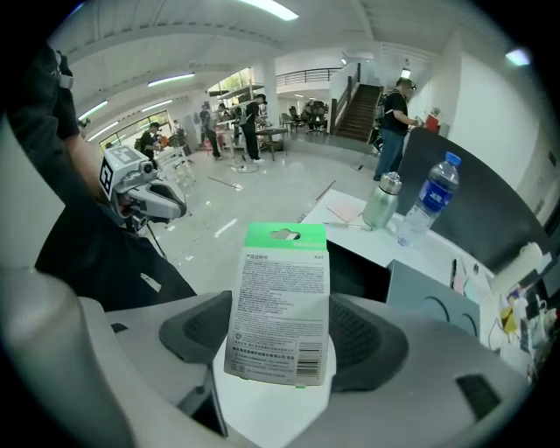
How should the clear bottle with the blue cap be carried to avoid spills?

Upright, with the cap on.

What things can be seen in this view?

There is a white and green package, a clear bottle with a blue cap, a green metallic bottle, a white table, a staircase and several people.

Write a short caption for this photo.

A gripper holds a printed package in a bright, busy workspace with people in the background.

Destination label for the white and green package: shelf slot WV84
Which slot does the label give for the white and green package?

The label gives shelf slot WV84.

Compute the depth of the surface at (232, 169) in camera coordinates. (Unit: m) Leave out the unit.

2.52

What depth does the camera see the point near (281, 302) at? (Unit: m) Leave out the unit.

0.08

